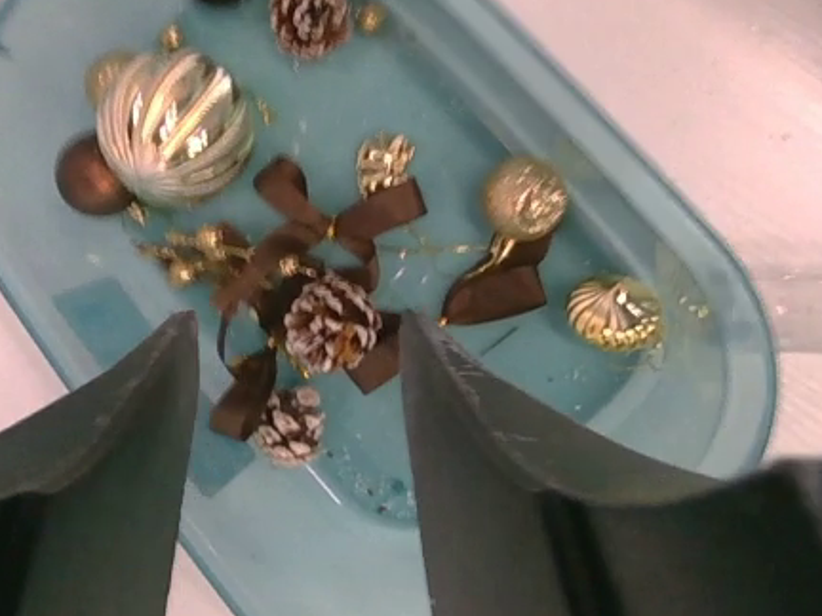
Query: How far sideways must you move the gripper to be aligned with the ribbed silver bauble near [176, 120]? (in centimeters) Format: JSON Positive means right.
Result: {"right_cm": -5.7}
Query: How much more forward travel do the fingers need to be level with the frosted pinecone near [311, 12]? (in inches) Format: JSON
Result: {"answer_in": 8.7}
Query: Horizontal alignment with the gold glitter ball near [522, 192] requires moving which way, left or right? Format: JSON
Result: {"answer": "right"}
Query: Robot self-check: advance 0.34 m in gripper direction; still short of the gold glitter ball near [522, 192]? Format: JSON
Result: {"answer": false}
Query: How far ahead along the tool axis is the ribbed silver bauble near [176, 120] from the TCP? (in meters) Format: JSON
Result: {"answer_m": 0.175}
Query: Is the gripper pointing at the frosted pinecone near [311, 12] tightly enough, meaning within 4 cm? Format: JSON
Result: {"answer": false}
